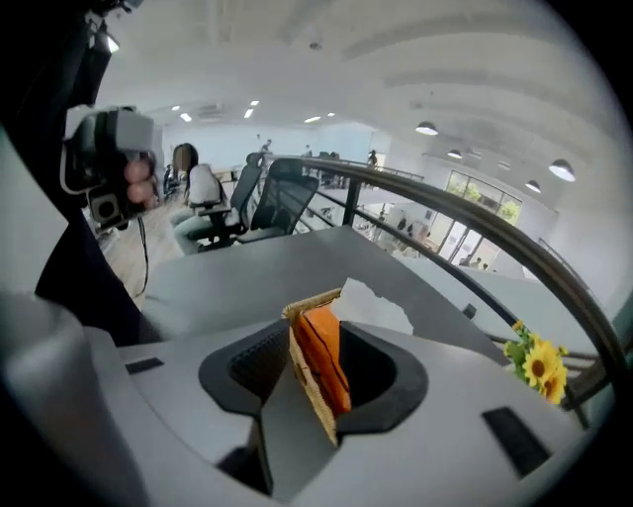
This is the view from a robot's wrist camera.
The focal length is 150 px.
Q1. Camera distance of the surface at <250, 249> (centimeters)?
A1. 47.8

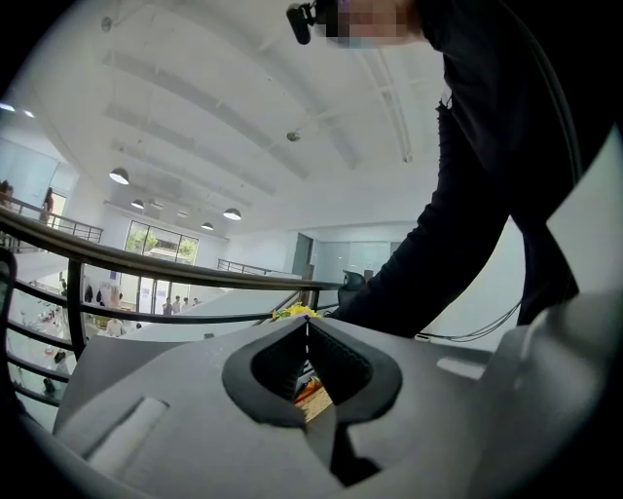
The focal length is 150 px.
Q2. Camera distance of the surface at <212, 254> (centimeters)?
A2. 611.8

